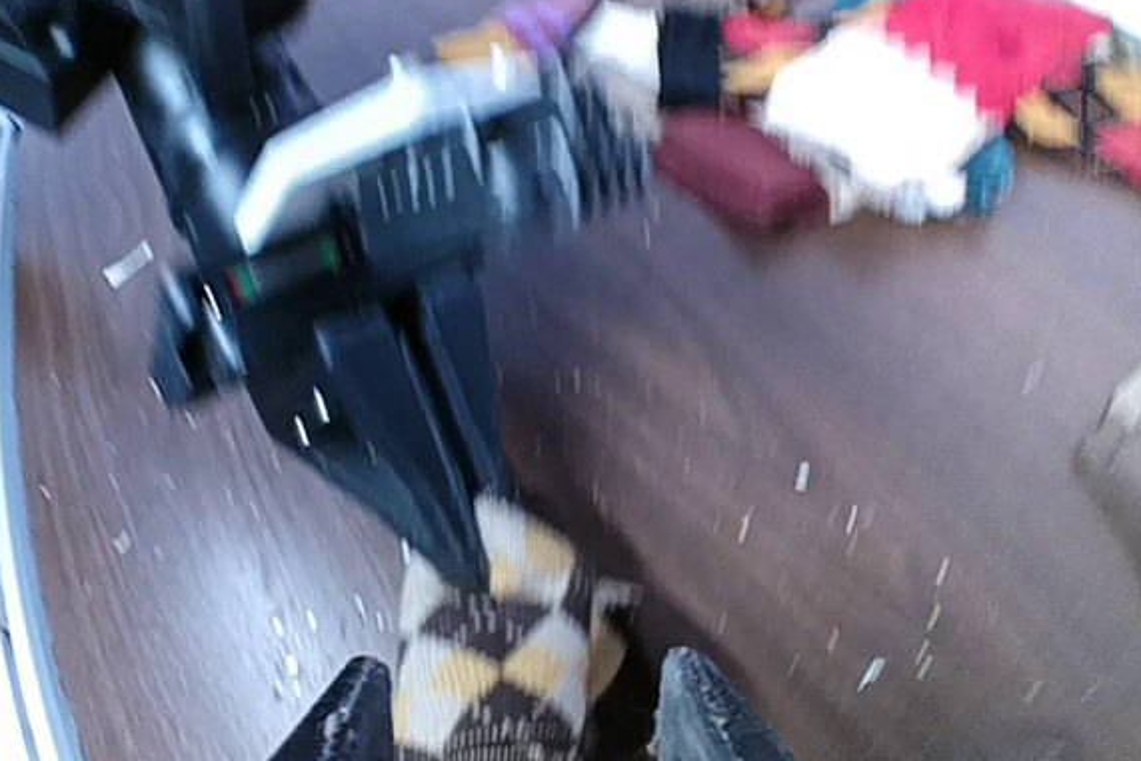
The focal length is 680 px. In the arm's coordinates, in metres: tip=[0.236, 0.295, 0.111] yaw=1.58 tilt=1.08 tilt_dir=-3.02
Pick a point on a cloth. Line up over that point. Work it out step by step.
Cloth: pixel (502, 674)
Going straight down, the gripper lands at: (574, 715)
Gap right in the image ≈ -0.016 m
Gap up in the image ≈ 0.010 m
Image right, in the arm's axes = (cos(yaw), sin(yaw)) = (cos(1.58), sin(1.58)) = (-0.009, 1.000)
Image up, in the arm's axes = (-sin(yaw), cos(yaw)) = (-1.000, -0.009)
Move = gap right · image right + gap up · image up = -0.016 · (-0.009, 1.000) + 0.010 · (-1.000, -0.009) = (-0.010, -0.016) m
Goal = tip + move = (0.236, 0.295) + (-0.010, -0.016) = (0.226, 0.279) m
Length of the move = √((-0.010)² + (-0.016)²) = 0.019 m
Lined up already (within 0.02 m)? 0.019 < 0.02, so yes
